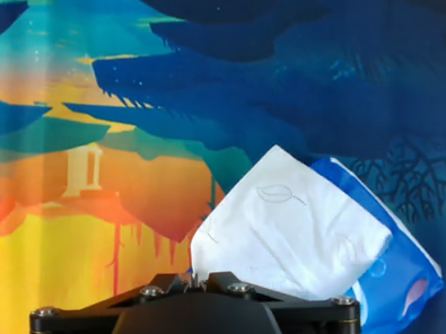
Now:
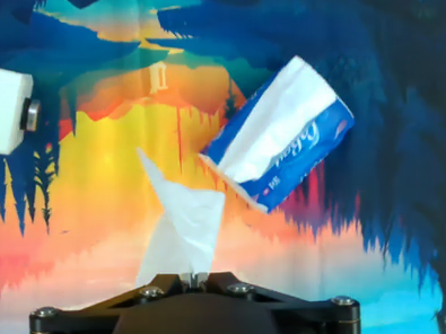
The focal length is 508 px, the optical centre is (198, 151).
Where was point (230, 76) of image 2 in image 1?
[214, 176]
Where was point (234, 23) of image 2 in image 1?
[225, 88]
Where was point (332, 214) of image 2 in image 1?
out of view
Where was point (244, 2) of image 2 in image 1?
[245, 55]
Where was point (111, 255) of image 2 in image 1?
out of view
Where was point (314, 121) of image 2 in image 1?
[356, 276]
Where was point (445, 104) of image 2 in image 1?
out of view
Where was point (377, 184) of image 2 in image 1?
out of view
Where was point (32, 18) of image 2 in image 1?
out of view
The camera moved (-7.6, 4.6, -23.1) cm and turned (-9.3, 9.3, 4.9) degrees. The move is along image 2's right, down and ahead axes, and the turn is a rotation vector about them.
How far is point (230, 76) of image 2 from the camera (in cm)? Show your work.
In image 1: (214, 176)
Lens distortion: small
Corrected for the turn = (214, 176) rotated by (9.3, -9.3, -4.9) degrees = (129, 95)
Disparity in x = 129 - 230 = -101 px
Pixels from centre = 129 - 198 = -69 px
Depth = (focal length * move right - pixels from centre * move ahead) / disparity = (508 * (-7.6) - (-69) * (-23.1)) / (-101) = (-3860.8 - 1593.9) / (-101) = -5454.7 / (-101) = 54.0 cm
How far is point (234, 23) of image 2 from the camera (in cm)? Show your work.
In image 1: (225, 88)
Lens distortion: small
Corrected for the turn = (225, 88) rotated by (9.3, -9.3, -4.9) degrees = (132, 3)
Disparity in x = 132 - 234 = -102 px
Pixels from centre = 132 - 198 = -66 px
Depth = (focal length * move right - pixels from centre * move ahead) / disparity = (508 * (-7.6) - (-66) * (-23.1)) / (-102) = (-3860.8 - 1524.6) / (-102) = -5385.4 / (-102) = 52.8 cm
